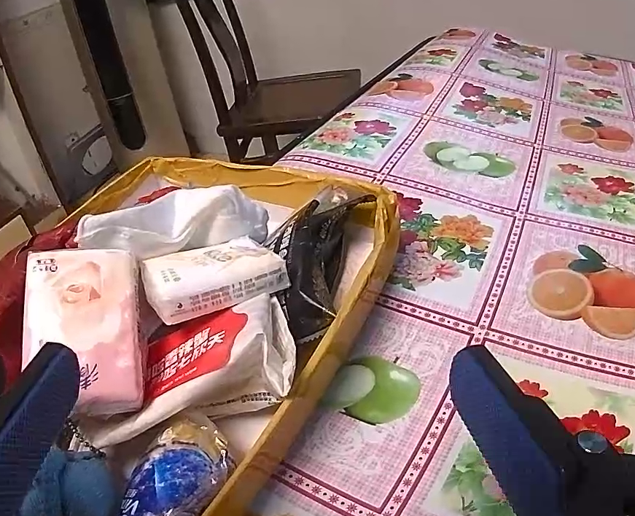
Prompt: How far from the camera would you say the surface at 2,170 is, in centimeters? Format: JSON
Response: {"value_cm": 163.0}

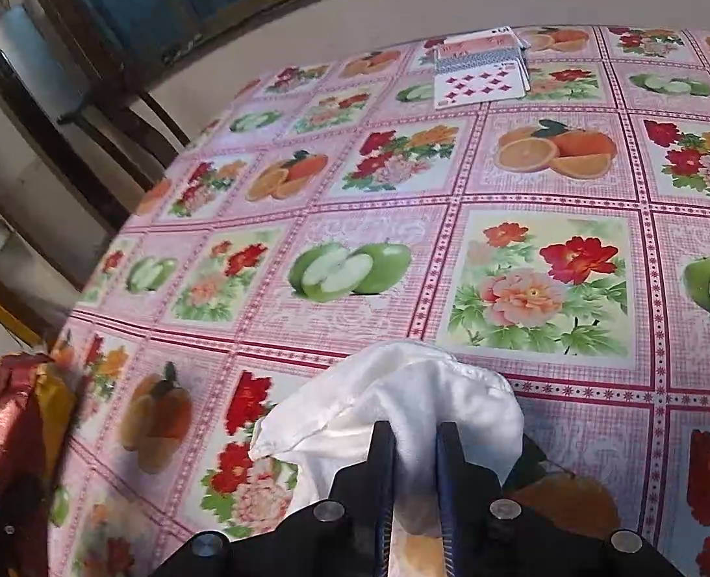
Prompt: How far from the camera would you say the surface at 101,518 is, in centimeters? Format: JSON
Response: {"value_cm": 22.2}

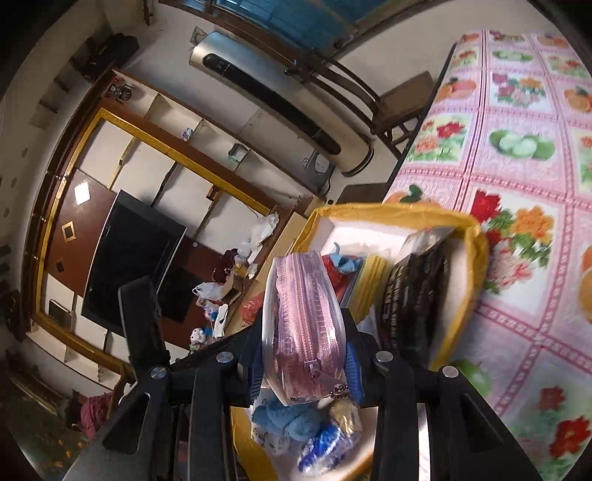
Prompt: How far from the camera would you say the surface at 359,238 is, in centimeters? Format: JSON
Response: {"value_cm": 27.5}

